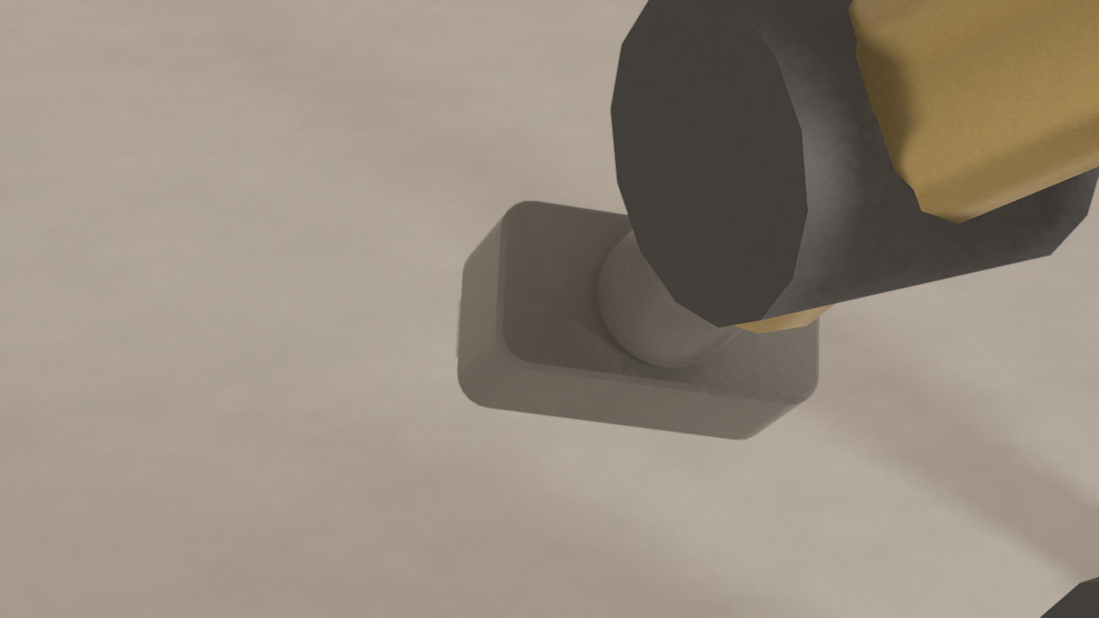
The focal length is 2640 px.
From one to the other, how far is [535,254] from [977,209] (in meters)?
0.191

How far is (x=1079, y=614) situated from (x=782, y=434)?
59.8 cm

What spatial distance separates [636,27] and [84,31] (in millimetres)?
1189

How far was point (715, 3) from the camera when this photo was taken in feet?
2.085

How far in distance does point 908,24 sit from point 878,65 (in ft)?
0.043

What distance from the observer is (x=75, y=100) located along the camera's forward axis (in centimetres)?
165.6

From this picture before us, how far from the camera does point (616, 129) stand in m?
0.685

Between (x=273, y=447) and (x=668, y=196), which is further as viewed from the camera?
(x=273, y=447)

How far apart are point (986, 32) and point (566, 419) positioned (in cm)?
63.9

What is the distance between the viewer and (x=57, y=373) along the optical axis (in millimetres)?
1258

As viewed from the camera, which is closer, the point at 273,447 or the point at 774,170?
the point at 774,170

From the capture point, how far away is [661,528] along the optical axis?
111.7cm

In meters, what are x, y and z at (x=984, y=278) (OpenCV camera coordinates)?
(0.229, -0.016, 1.395)

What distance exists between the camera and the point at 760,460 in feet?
3.874

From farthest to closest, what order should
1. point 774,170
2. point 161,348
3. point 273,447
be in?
point 161,348, point 273,447, point 774,170

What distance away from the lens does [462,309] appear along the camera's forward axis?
83.0cm

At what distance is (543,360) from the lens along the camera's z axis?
31.00 inches

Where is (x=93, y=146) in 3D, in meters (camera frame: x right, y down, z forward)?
(-0.272, -0.097, 1.574)

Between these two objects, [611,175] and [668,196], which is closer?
[668,196]

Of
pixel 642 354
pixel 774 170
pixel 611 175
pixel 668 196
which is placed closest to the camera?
pixel 774 170

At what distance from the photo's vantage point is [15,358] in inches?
50.18

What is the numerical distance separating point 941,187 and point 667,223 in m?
0.077

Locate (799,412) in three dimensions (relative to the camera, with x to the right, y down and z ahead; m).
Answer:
(0.116, 0.048, 1.230)
